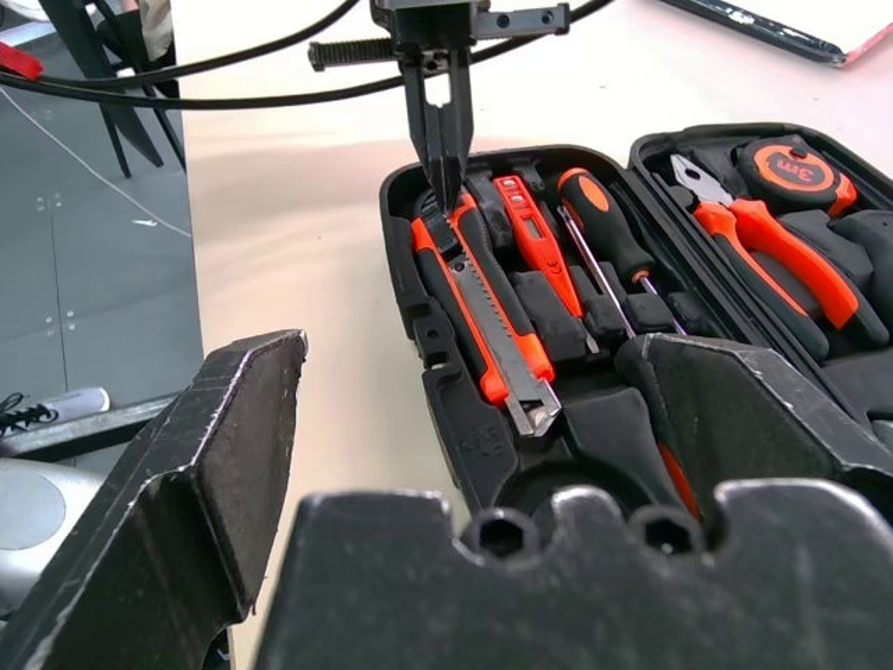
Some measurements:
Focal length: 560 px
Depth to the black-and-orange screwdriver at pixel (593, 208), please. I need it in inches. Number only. 11.1
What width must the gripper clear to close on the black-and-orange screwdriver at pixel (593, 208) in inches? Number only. 0.8
